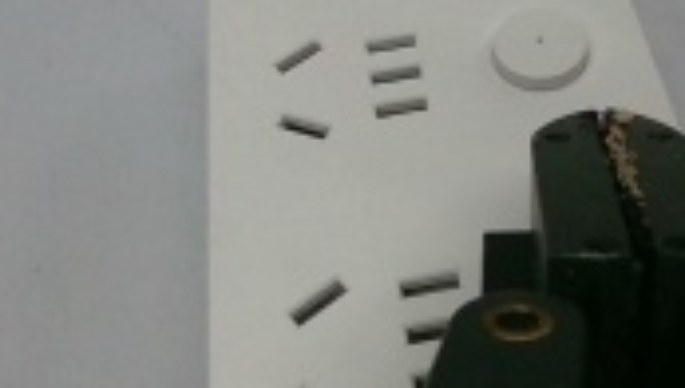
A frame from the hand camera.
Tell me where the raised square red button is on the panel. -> The raised button-like piece is round and white, not square and red, and it's near the top right of the panel.
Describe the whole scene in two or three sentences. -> A white panel with groups of narrow slots, resembling a power strip, lies on a plain grey surface. A raised round white piece sits near its top, and dark gripper parts cover the lower right of the view.
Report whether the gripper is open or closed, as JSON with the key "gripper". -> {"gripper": "closed"}
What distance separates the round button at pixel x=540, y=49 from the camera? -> 12.7 cm
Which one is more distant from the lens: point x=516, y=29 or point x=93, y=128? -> point x=93, y=128
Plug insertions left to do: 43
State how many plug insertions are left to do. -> 43 plug insertions
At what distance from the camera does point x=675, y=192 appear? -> 8.2 cm
